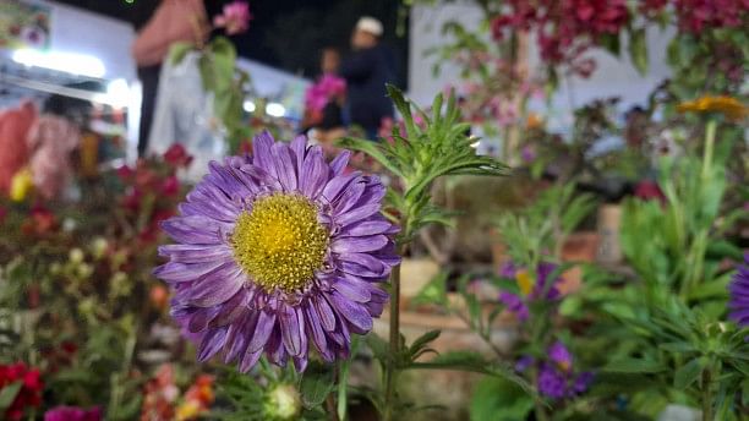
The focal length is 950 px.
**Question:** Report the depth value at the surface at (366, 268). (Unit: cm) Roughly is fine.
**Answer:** The depth of the surface at (366, 268) is 27 cm.

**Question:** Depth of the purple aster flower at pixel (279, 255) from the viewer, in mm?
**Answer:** From the lens, the purple aster flower at pixel (279, 255) is about 275 mm away.

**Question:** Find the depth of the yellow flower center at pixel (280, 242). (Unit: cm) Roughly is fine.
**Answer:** The yellow flower center at pixel (280, 242) lies at roughly 28 cm from the camera.

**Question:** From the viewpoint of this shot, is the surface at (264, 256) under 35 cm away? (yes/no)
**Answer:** yes

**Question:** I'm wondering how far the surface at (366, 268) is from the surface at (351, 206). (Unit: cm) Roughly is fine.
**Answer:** Taking depth into account, the surface at (351, 206) and the surface at (366, 268) are 2 cm apart.

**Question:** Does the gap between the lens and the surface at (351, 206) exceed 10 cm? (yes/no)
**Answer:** yes

